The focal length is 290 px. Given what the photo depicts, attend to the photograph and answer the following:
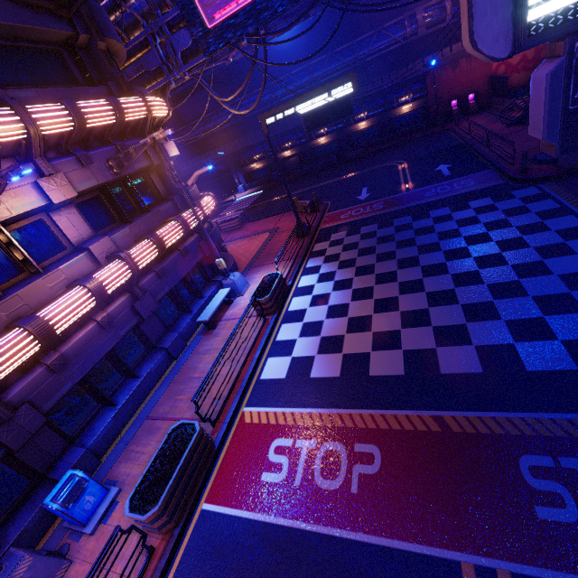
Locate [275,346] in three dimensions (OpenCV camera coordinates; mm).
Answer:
(-493, 2160, 10883)

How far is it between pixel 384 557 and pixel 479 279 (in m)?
8.51

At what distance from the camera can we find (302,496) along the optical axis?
20.7ft

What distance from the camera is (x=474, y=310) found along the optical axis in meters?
8.87

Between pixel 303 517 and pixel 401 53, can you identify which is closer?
pixel 303 517

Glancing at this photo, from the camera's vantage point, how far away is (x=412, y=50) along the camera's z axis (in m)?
32.8

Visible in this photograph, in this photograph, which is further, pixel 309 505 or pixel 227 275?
pixel 227 275

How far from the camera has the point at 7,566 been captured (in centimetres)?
607

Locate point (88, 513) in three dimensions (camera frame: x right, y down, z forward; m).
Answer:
(-5.09, 5.69, 7.32)

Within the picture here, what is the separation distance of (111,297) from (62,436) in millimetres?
4377

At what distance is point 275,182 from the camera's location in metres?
39.6

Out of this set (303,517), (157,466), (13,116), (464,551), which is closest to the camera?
(464,551)

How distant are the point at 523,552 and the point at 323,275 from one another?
1087 cm

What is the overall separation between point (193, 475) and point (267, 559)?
258cm

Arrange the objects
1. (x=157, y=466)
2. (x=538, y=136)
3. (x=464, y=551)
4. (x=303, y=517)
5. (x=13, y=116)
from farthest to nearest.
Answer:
(x=13, y=116) → (x=157, y=466) → (x=303, y=517) → (x=464, y=551) → (x=538, y=136)

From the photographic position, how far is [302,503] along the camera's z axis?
20.3ft

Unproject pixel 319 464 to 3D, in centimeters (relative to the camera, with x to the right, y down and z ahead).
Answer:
(71, 410, 674)

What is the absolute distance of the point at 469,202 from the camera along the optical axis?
48.6ft

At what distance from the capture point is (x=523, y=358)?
7082mm

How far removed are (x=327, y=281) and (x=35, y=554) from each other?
39.2ft

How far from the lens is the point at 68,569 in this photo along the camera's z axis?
663 cm

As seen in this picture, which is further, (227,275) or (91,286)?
(227,275)

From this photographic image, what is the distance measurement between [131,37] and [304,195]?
55.2ft
